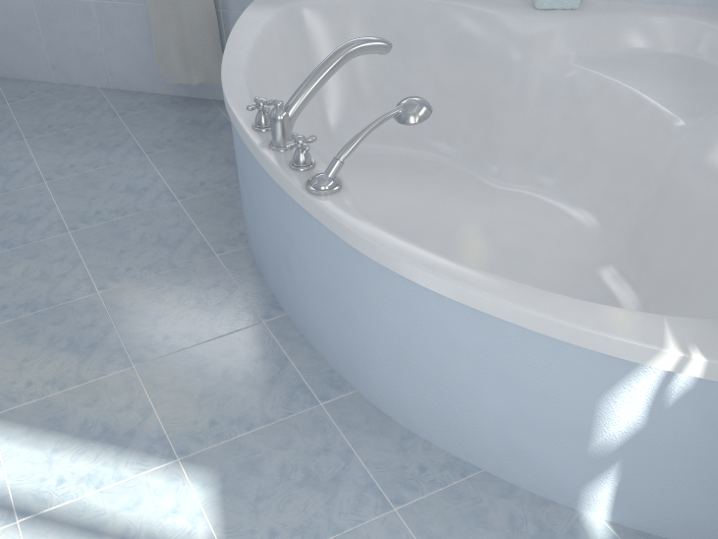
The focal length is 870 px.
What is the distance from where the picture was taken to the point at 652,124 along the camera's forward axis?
2.26 m

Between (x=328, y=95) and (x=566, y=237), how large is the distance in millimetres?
902

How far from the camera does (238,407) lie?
192 cm

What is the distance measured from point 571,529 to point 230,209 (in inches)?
55.8

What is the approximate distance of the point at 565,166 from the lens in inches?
99.1

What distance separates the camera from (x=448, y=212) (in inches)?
98.5

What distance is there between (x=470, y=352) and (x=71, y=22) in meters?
2.30

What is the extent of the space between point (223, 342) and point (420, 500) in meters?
0.67

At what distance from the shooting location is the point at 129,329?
2.16 m

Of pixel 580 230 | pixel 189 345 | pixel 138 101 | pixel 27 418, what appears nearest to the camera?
pixel 27 418

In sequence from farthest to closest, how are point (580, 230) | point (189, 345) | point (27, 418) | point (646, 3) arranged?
point (646, 3) → point (580, 230) → point (189, 345) → point (27, 418)

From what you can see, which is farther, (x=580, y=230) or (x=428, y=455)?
(x=580, y=230)

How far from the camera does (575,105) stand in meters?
2.48

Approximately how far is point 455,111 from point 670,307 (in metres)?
1.00

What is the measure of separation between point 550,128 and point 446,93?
0.36 metres

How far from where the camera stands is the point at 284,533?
1.64 m

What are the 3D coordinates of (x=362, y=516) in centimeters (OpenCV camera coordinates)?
(1, 48, 167)

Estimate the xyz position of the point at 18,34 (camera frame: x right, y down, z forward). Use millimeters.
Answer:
(-1290, -885, 3322)

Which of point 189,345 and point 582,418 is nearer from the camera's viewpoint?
point 582,418

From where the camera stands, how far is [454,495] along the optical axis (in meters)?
1.70

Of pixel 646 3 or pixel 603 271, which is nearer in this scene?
pixel 603 271

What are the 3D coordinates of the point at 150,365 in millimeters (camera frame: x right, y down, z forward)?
(-493, 227, 2046)

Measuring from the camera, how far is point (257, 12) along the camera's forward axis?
8.68ft
